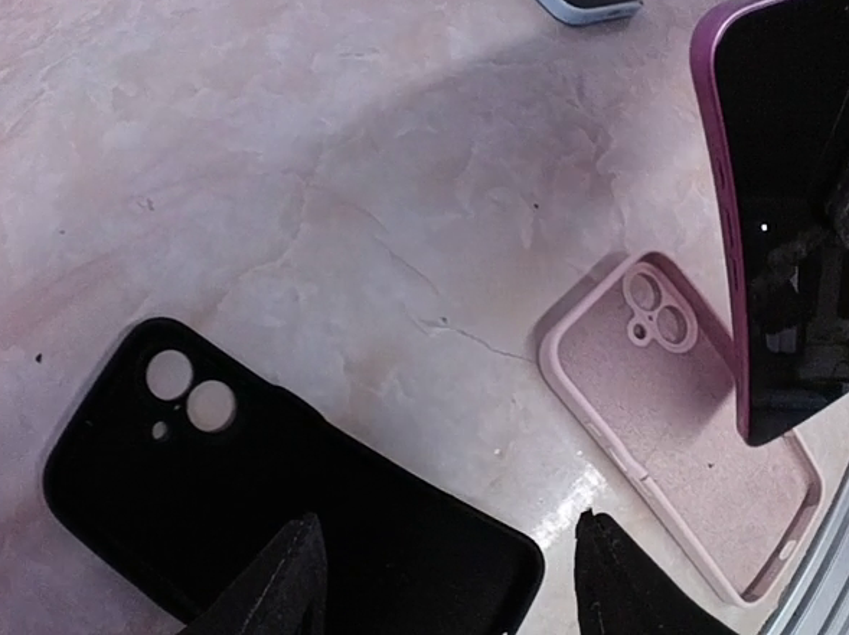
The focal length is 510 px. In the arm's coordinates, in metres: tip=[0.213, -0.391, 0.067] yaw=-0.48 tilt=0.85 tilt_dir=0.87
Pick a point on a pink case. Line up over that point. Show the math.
Pink case: pixel (637, 360)
Where the gripper would land: (405, 520)
Error right in the image ~ 0.091 m
Error up in the image ~ 0.053 m
Image right, in the arm's axes = (cos(yaw), sin(yaw)) = (cos(-0.48), sin(-0.48)) = (0.887, -0.462)
Image up, in the arm's axes = (-sin(yaw), cos(yaw)) = (0.462, 0.887)
Move = error right * image right + error up * image up = 0.091 * (0.887, -0.462) + 0.053 * (0.462, 0.887) = (0.105, 0.005) m
Goal = tip + move = (0.213, -0.391) + (0.105, 0.005) = (0.318, -0.386) m
Length of the move = sqrt(0.105**2 + 0.005**2) = 0.105 m
Lined up to begin with (within 0.02 m)? 0.105 >= 0.02, so no
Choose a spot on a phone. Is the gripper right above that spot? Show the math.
Phone: pixel (792, 65)
Where the gripper would land: (405, 520)
Error right in the image ~ 0.059 m
Error up in the image ~ 0.082 m
Image right, in the arm's axes = (cos(yaw), sin(yaw)) = (cos(-0.48), sin(-0.48)) = (0.887, -0.462)
Image up, in the arm's axes = (-sin(yaw), cos(yaw)) = (0.462, 0.887)
Move = error right * image right + error up * image up = 0.059 * (0.887, -0.462) + 0.082 * (0.462, 0.887) = (0.090, 0.045) m
Goal = tip + move = (0.213, -0.391) + (0.090, 0.045) = (0.303, -0.346) m
Length of the move = sqrt(0.090**2 + 0.045**2) = 0.101 m
Lined up (within 0.02 m)? 0.101 >= 0.02, so no
